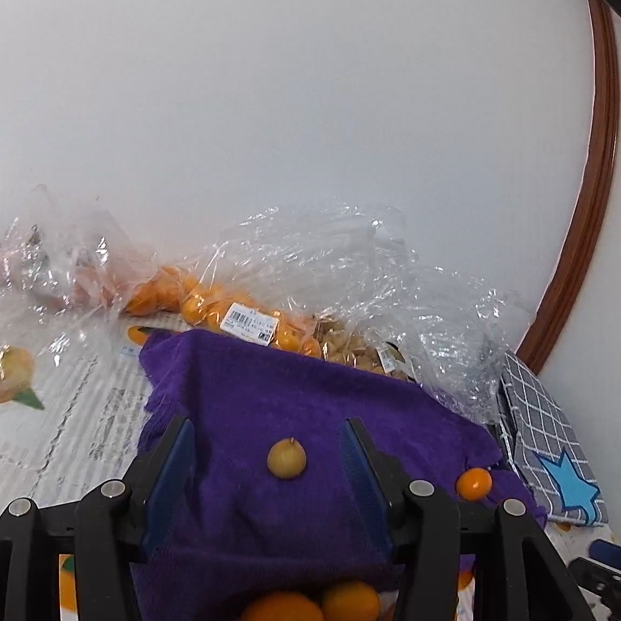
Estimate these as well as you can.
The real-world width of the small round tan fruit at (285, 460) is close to 2.7 centimeters.
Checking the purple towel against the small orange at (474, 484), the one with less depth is the purple towel.
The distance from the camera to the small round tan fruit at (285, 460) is 20.9 centimeters.
